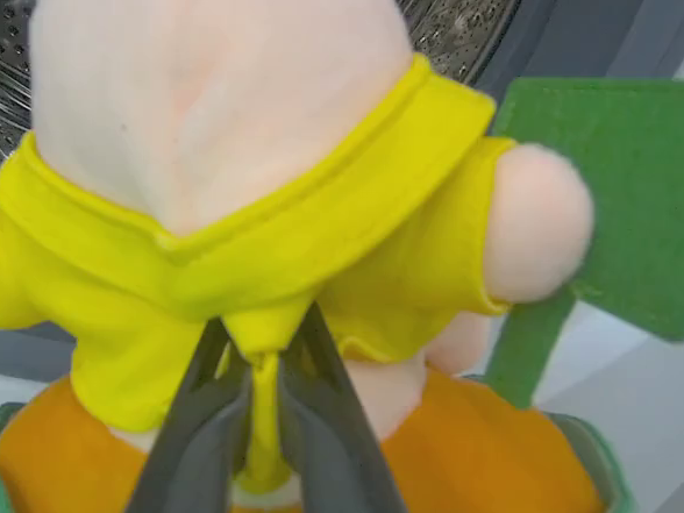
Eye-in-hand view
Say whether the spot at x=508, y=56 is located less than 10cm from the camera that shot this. no
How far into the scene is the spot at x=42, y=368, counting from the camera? The estimated depth of the spot at x=42, y=368 from the camera is 22.9cm.
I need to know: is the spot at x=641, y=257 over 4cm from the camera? yes
